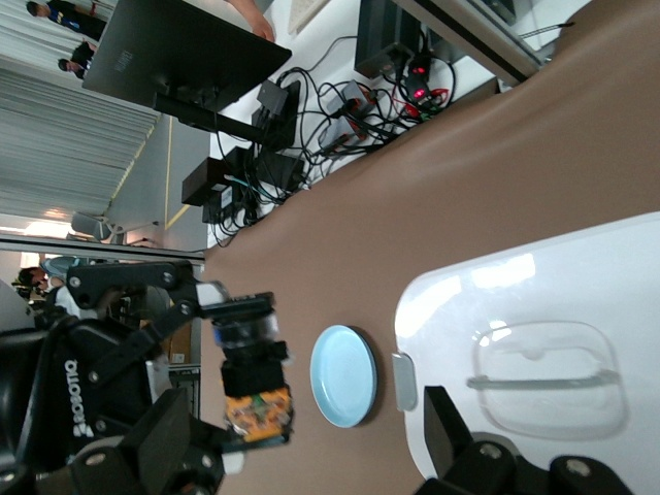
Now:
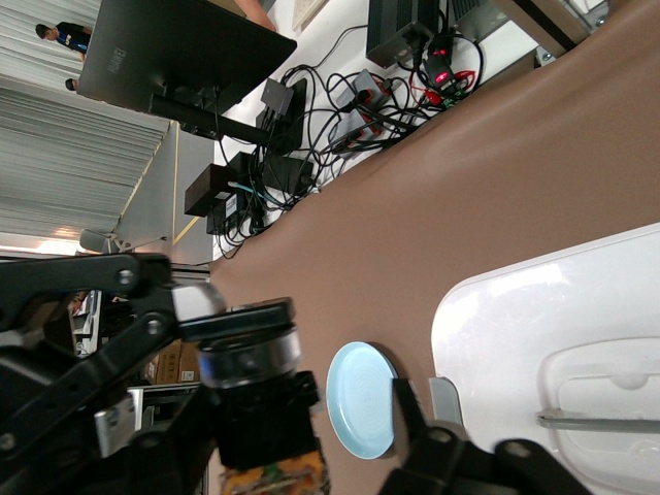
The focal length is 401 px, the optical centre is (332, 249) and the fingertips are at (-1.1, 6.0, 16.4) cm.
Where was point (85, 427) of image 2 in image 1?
[140, 371]
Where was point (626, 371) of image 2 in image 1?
[532, 347]
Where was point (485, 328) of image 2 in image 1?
[437, 313]
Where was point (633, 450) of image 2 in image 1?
[532, 403]
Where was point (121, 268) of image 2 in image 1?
[164, 271]
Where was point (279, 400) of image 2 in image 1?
[263, 357]
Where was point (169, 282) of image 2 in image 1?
[192, 279]
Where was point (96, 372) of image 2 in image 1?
[149, 336]
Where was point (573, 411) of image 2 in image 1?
[495, 377]
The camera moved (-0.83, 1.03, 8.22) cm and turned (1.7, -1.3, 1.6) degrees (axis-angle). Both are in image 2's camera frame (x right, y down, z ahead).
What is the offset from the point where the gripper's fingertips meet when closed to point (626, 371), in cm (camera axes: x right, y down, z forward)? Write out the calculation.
Match in image 1: (532, 347)
Lens distortion: small
Without the rotation = (532, 347) rotated by (-1.7, 1.3, -1.6) degrees = (548, 355)
Shift in x = 548 - 626 = -78 px
Pixels from centre = 548 - 332 = 216 px
Depth = (focal length * move right - pixels from centre * move ahead) / shift = (401 * (-0.83) - 216 * 8.22) / (-78) = (-332.83 - 1775.52) / (-78) = -2108.35 / (-78) = 27.0 cm
Right of the camera: about 20.1 cm
Down from the camera: about 8.4 cm
Offset = (right, down, depth) - fingertips = (20.1, 8.4, 27.0) - (-1.1, 6.0, 16.4) = (21.2, 2.4, 10.6) cm
Would the fingertips close on that exact spot? no
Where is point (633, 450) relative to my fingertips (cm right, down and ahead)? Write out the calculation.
Match in image 1: (532, 403)
Lens distortion: small
Without the rotation = (532, 403) rotated by (-1.7, 1.3, -1.6) degrees = (550, 413)
Shift in x = 550 - 633 = -83 px
Pixels from centre = 550 - 332 = 218 px
Depth = (focal length * move right - pixels from centre * move ahead) / shift = (401 * (-0.83) - 218 * 8.22) / (-83) = (-332.83 - 1791.96) / (-83) = -2124.79 / (-83) = 25.6 cm
Right of the camera: about 19.5 cm
Down from the camera: about 13.0 cm
Offset = (right, down, depth) - fingertips = (19.5, 13.0, 25.6) - (-1.1, 6.0, 16.4) = (20.6, 7.0, 9.2) cm
Would the fingertips close on that exact spot? no
